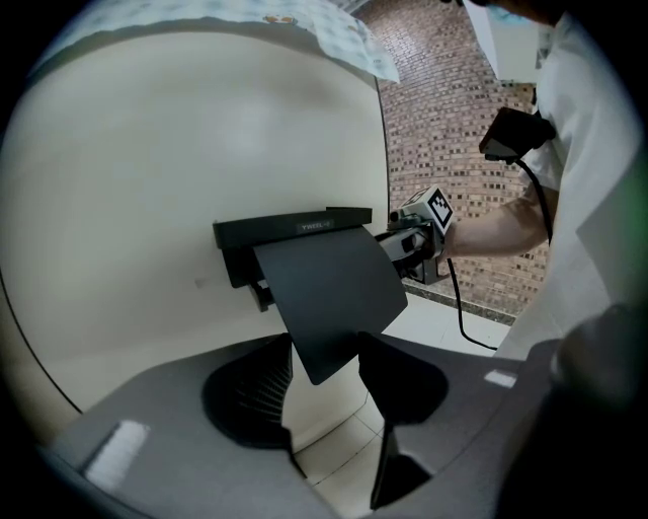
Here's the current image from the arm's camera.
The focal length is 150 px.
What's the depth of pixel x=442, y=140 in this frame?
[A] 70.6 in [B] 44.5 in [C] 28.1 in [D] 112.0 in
B
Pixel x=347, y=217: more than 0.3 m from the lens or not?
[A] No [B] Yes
A
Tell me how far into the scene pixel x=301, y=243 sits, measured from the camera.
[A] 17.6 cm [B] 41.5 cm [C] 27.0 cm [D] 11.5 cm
D
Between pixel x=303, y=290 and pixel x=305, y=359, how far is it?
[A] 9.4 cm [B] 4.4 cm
B
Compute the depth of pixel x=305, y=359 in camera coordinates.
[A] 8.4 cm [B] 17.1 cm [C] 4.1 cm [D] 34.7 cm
A
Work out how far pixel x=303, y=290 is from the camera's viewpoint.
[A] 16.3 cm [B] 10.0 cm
B
